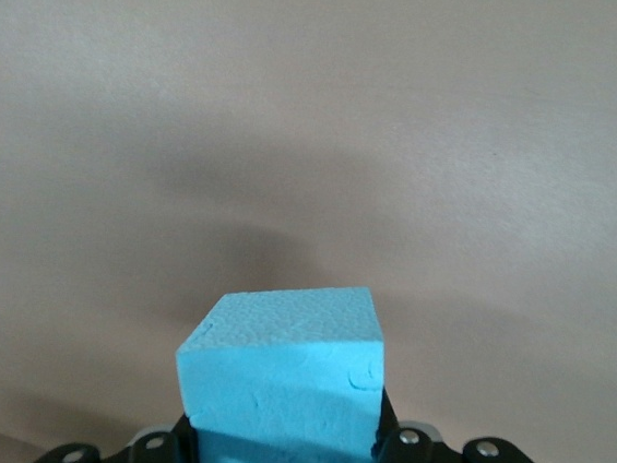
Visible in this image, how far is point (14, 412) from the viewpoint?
0.32 meters

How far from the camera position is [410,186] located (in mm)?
254

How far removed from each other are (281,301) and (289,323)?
0.078ft

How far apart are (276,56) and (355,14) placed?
2.03 inches

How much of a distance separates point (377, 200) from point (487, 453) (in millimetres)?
174

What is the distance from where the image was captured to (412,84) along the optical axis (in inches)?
9.70

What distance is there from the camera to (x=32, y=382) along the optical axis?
0.31 metres

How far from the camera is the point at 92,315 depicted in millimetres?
298

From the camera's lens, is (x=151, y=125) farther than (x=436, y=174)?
Yes

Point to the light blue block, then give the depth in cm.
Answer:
(282, 388), 11.3 cm

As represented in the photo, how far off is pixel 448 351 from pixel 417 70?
17.3 centimetres

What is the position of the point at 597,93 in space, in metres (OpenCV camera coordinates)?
(0.163, -0.078, 0.232)

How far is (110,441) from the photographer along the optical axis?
311mm

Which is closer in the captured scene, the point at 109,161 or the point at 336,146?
the point at 336,146

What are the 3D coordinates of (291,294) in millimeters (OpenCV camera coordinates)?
(-7, 24, 160)

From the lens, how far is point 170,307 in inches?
11.36

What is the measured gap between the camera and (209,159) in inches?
10.65
